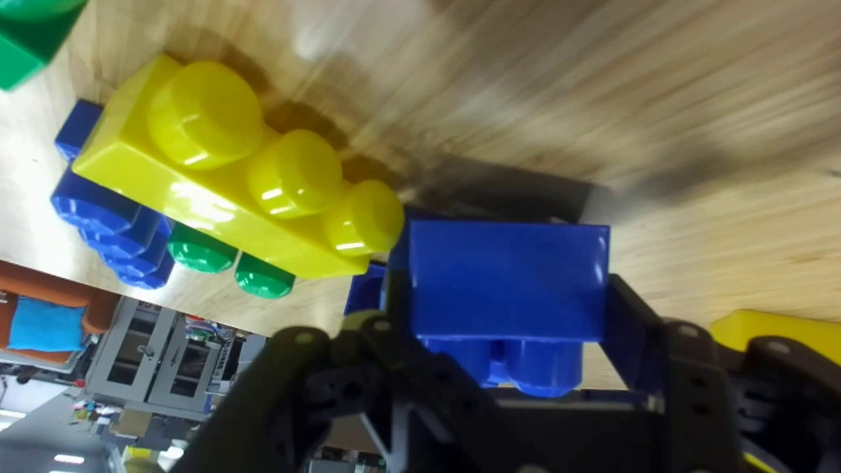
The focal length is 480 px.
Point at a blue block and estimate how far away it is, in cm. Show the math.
Position in the image: (86, 112)
Edges: (62, 154), (91, 104)
Size in pixels = sqrt((91 - 62)^2 + (154 - 104)^2) = 58 px
Real size: about 2.0 cm
Depth = focal length * real size / size in pixels = 480 * 2.0 / 58 = 16.6 cm
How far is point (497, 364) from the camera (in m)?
0.17
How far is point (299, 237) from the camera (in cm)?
17.3
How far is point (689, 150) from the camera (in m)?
0.14
